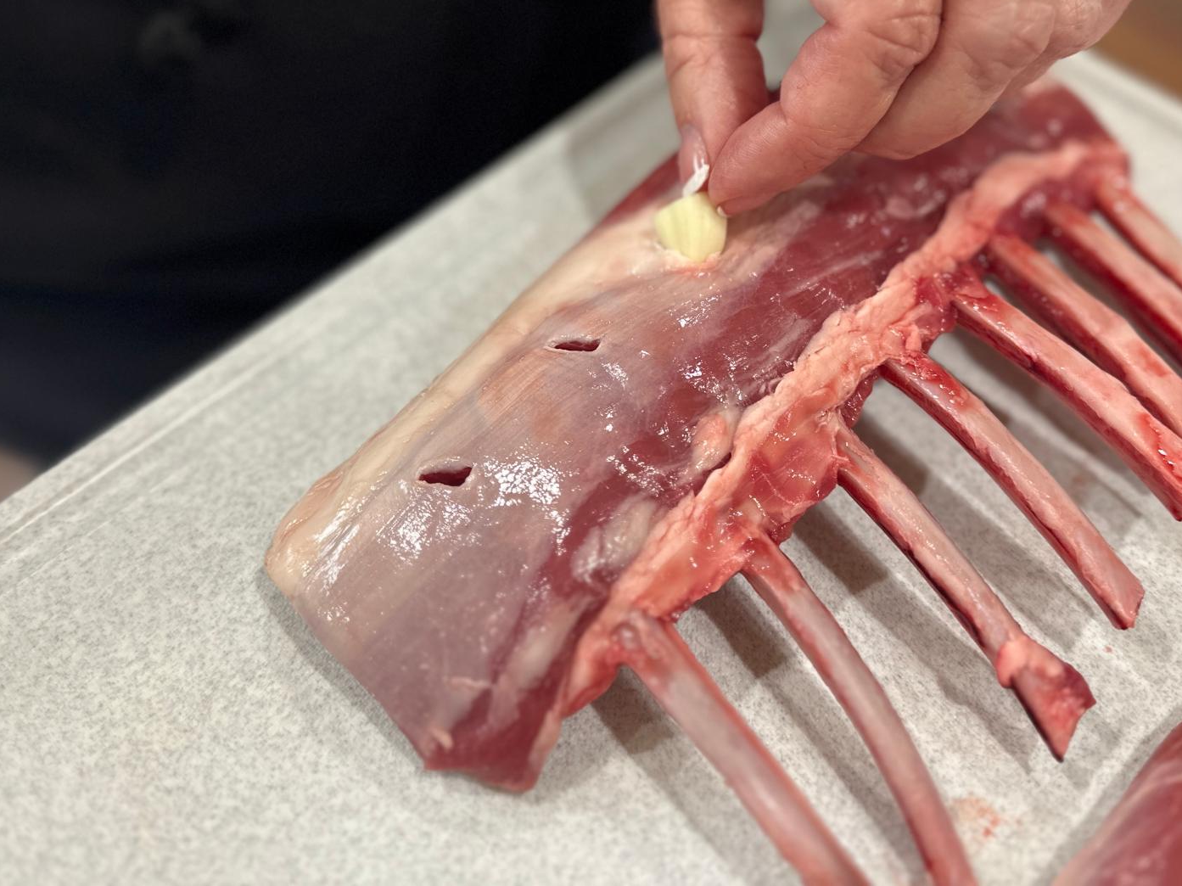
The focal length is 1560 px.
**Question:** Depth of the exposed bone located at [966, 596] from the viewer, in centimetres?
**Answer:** Approx. 29.1 centimetres

